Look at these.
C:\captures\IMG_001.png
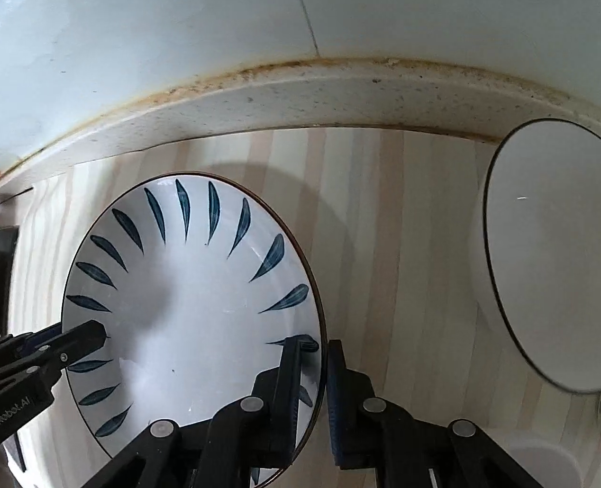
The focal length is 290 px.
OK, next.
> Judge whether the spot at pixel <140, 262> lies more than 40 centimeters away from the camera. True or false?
false
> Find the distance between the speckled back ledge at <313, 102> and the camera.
The speckled back ledge at <313, 102> sits about 16.4 centimeters away.
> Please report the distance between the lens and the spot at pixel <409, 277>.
15.0 centimeters, roughly.
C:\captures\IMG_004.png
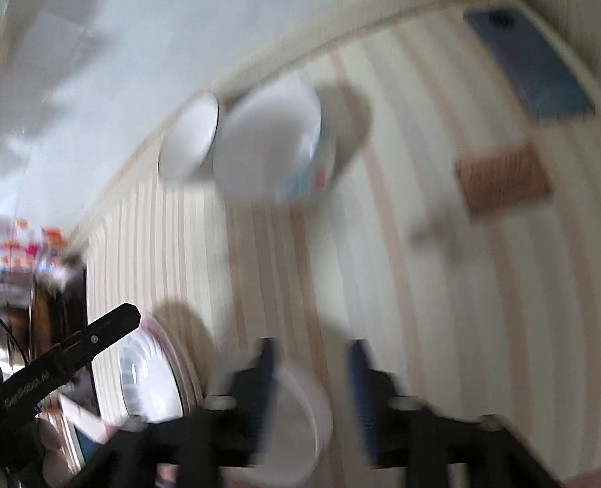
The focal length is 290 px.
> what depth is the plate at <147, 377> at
It's roughly 36.9 centimeters from the lens.
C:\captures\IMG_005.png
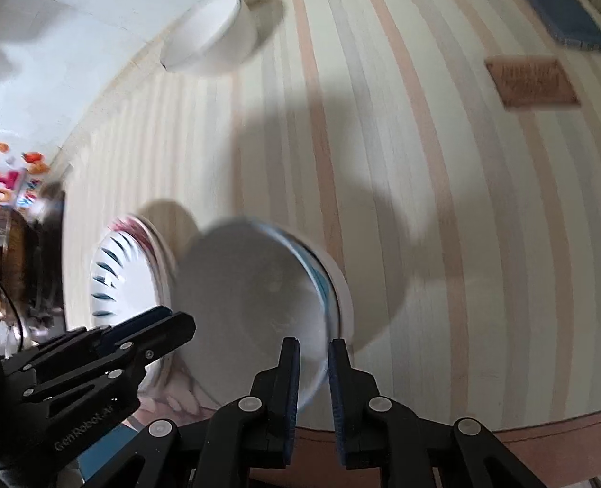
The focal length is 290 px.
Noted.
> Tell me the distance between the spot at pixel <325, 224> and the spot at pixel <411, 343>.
My estimate is 11.6 centimeters.
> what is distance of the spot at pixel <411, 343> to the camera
It's 20.0 centimeters away.
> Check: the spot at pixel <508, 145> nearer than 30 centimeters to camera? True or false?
true
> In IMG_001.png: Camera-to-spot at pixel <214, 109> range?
I'd say 17.7 centimeters.
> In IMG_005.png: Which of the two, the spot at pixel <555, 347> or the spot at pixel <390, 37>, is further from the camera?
The spot at pixel <390, 37> is deeper.
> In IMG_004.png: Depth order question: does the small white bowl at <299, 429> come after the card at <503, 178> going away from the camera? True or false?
true
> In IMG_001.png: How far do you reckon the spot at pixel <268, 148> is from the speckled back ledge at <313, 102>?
Looks like 4.5 centimeters.
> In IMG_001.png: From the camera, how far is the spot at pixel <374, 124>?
I'd say 17.4 centimeters.
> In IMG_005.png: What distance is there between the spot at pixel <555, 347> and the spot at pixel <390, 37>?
That's roughly 29.7 centimeters.
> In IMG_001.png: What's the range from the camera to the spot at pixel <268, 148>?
Roughly 19.0 centimeters from the viewpoint.
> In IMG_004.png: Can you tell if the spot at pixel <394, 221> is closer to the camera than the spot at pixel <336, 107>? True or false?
true
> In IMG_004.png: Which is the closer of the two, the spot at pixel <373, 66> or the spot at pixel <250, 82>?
The spot at pixel <373, 66>.
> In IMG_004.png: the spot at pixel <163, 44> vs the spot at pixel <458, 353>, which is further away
Probably the spot at pixel <163, 44>.
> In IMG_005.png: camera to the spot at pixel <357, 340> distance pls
I'd estimate 21.9 centimeters.
